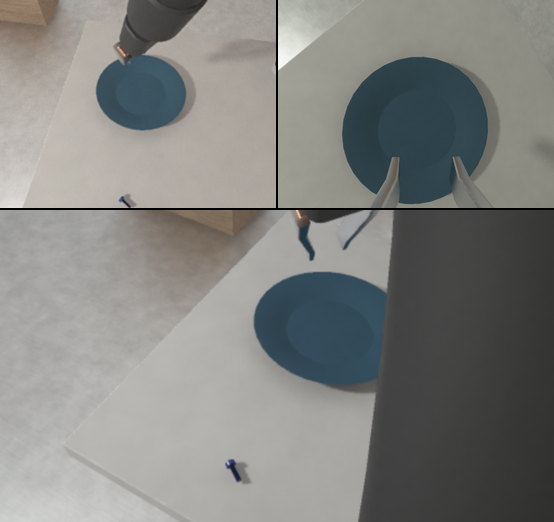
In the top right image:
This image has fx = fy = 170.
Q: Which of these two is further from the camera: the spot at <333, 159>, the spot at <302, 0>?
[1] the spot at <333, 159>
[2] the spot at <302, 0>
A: [2]
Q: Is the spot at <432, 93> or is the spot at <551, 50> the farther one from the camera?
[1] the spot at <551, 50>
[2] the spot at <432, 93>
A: [1]
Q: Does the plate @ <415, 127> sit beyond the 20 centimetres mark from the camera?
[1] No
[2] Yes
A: [2]
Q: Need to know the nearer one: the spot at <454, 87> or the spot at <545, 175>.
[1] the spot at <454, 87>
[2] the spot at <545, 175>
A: [1]
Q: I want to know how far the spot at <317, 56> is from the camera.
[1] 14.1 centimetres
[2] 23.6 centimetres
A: [2]
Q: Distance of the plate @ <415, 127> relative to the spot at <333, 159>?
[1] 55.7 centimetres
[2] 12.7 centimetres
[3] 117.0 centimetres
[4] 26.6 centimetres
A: [2]
